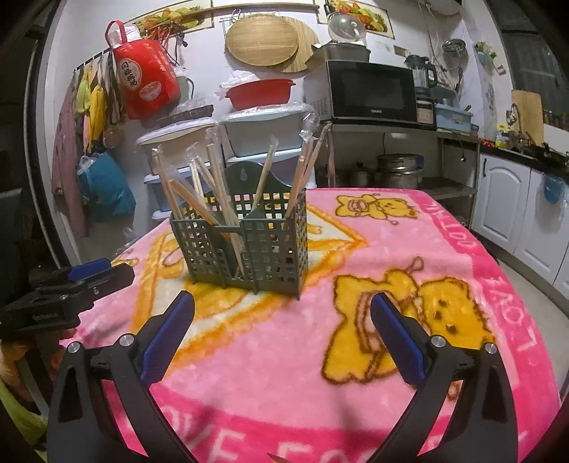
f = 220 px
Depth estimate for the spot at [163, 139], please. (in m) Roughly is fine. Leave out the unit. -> 0.68
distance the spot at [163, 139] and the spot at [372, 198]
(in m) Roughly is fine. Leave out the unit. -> 0.76
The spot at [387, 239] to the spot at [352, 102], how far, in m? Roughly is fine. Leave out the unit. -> 0.64
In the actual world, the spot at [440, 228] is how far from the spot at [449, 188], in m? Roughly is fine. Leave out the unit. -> 1.07
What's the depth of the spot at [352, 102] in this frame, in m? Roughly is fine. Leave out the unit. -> 0.72
